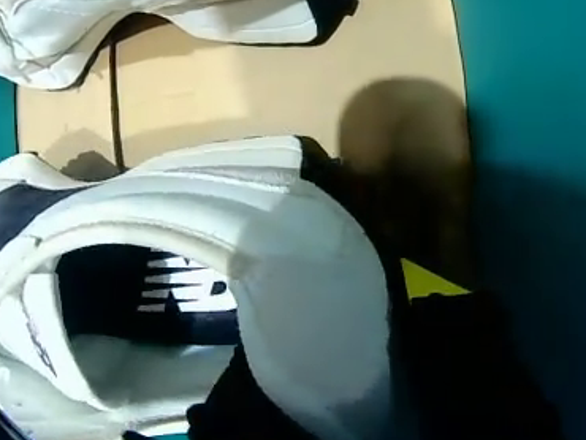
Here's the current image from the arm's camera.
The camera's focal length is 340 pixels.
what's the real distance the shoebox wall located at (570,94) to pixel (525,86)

~1.1 inches

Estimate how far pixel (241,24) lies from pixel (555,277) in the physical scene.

Around 6.5 inches.

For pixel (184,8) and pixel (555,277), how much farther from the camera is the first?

It's 1.5 inches deeper.

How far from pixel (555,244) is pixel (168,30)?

About 8.5 inches, straight-line.

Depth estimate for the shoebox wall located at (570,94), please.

I'd say 2.3 inches.

